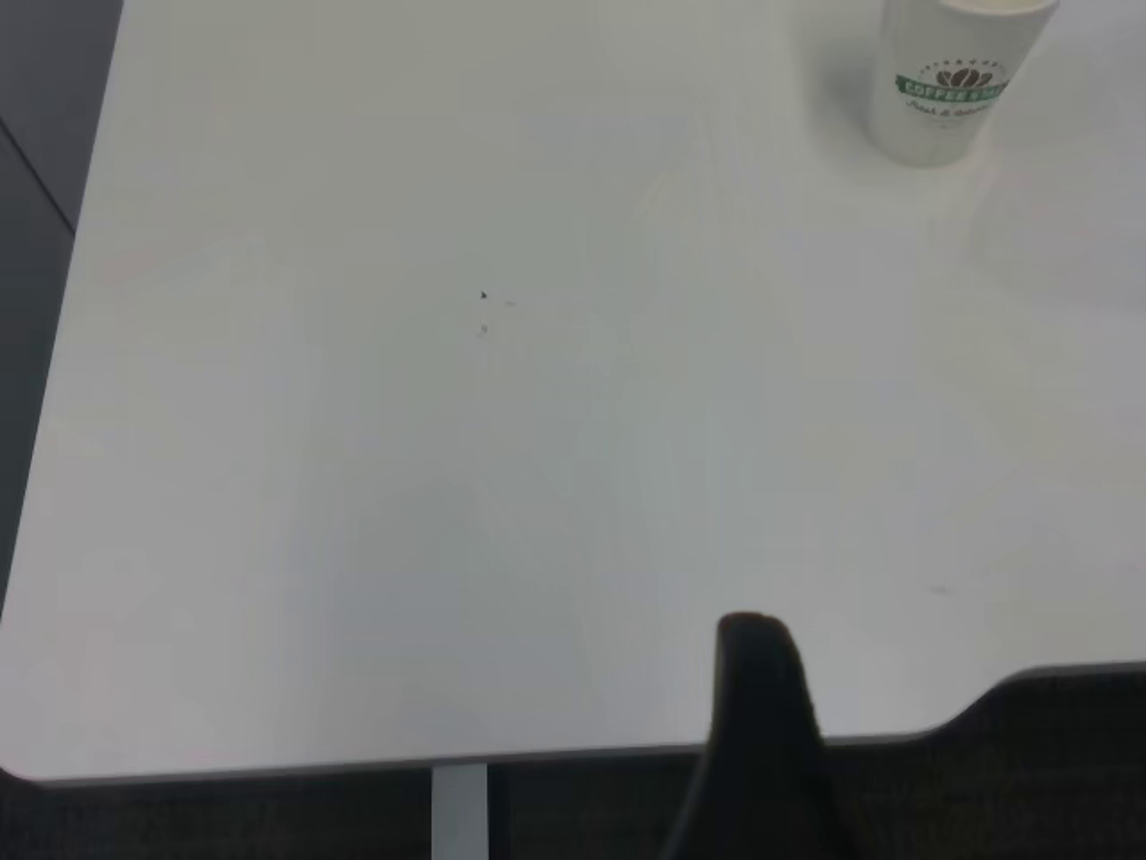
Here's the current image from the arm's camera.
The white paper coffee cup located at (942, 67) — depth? 52.0 centimetres
